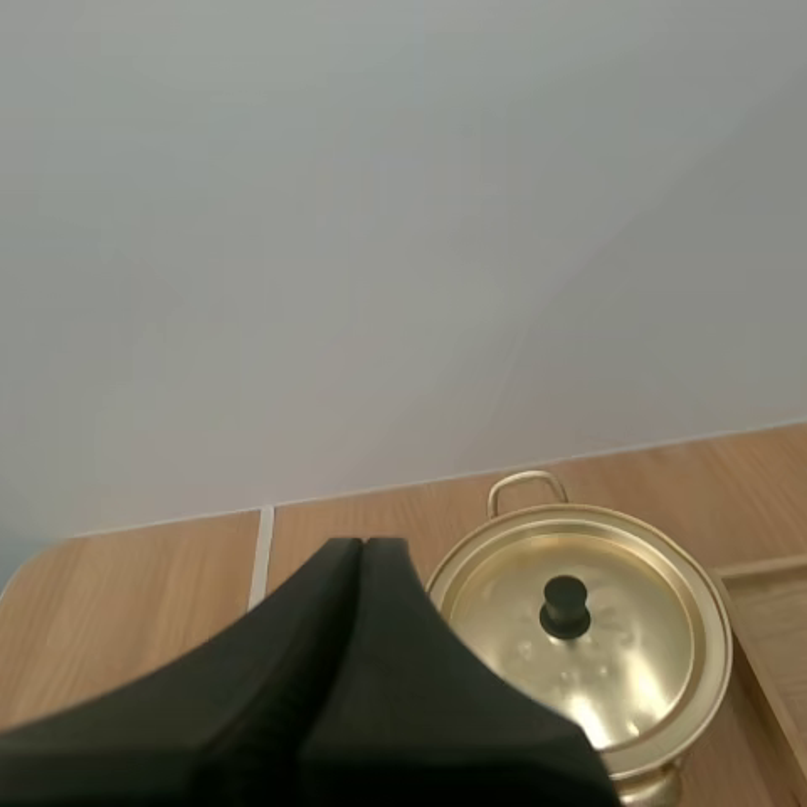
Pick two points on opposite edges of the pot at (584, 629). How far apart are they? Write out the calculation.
True size ≈ 17.5 cm
Edge pixels: (487, 510), (704, 726)
Size in pixels = √((704 − 487)² + (726 − 510)²) = 306 px
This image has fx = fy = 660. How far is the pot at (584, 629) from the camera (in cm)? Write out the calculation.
Distance from the camera = focal length × true size ÷ size in pixels = 660 × 17.5 ÷ 306 = 37.7 cm
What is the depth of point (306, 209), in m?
0.415
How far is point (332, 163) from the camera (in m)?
0.399
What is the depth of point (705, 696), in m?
0.321
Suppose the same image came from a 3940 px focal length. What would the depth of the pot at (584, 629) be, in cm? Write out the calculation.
Distance from the camera = focal length × true size ÷ size in pixels = 3940 × 17.5 ÷ 306 = 225.3 cm
